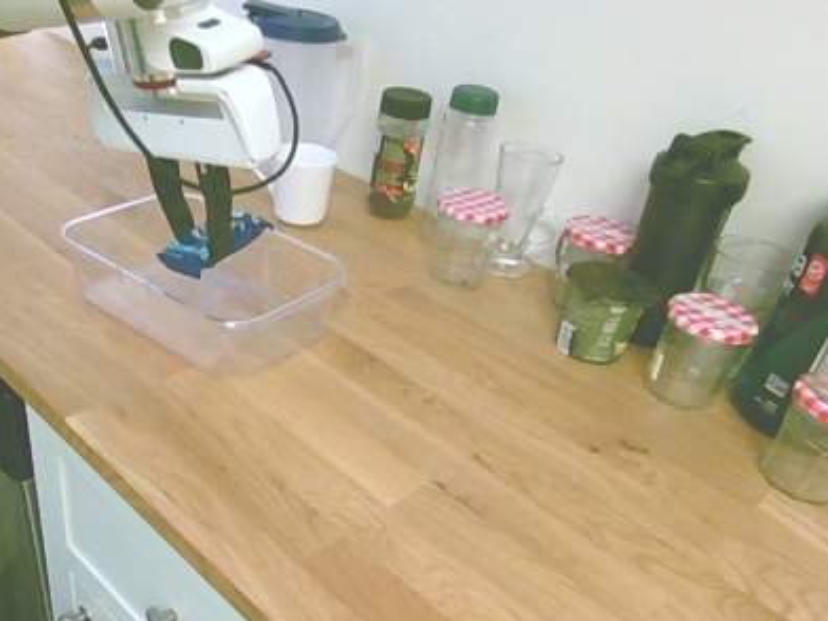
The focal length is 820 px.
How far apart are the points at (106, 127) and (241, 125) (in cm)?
17.2
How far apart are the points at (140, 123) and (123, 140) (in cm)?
3.3
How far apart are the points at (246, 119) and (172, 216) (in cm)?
15.9
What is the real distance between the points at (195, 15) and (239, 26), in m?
0.036
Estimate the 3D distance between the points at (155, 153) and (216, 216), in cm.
8.0
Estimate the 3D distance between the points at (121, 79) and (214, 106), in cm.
10.3
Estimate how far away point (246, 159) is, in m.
0.670
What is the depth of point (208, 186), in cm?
72.5
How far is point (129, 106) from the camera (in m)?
0.722
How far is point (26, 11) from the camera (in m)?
0.564
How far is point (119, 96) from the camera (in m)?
0.724
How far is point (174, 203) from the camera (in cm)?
76.4
